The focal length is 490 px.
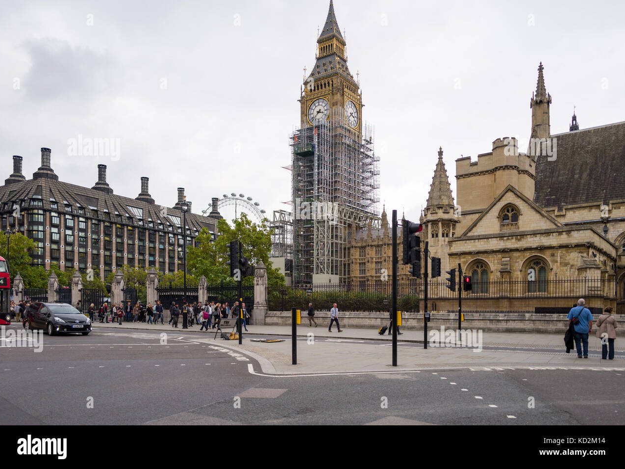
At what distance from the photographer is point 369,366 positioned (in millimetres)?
11449

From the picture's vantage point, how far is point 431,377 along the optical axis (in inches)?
385

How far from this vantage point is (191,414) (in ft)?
21.3

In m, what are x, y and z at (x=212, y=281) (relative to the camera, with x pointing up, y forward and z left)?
(-4.75, 49.44, 10.19)

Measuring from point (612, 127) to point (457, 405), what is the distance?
137 feet

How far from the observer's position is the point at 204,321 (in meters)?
25.3

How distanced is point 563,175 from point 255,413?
4104 cm

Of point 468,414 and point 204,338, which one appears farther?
point 204,338

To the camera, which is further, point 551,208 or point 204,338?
point 551,208

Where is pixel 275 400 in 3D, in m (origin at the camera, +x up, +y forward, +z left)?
(-2.53, 7.46, 0.57)

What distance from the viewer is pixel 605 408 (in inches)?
272

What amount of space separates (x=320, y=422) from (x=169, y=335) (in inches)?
741

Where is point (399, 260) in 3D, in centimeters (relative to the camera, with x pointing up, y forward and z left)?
(-363, 6759, -1201)

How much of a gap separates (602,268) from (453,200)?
14.7 meters

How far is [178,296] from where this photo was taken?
3585cm

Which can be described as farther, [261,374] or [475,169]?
[475,169]

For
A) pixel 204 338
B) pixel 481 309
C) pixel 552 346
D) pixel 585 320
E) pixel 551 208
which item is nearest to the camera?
pixel 585 320

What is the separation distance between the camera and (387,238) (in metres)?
78.7

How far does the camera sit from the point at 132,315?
36.6 m

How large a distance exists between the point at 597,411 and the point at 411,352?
25.9 ft

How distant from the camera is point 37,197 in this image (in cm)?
7758
